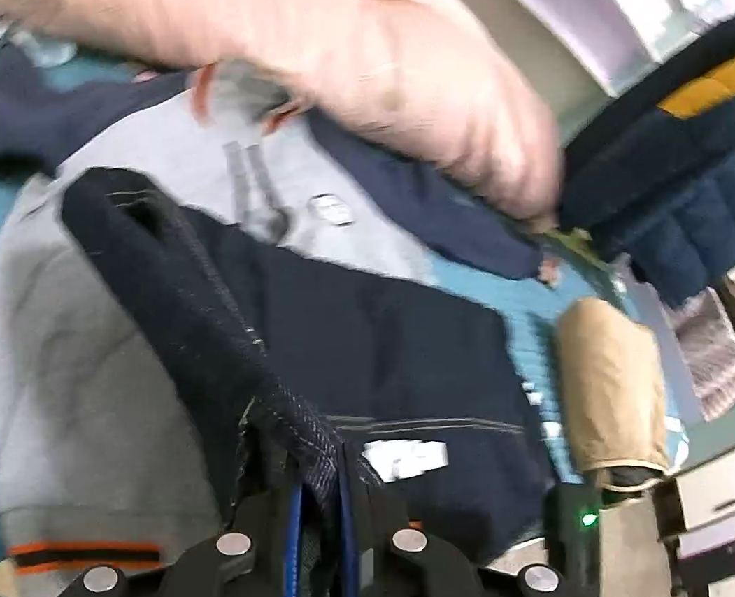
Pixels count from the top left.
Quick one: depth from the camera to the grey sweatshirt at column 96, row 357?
9.1 inches

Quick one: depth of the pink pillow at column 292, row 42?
17.6 inches

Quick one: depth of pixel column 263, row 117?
19.9 inches

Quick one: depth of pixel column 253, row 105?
19.6 inches

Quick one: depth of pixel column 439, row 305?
18.1 inches

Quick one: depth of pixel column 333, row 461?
3.8 inches

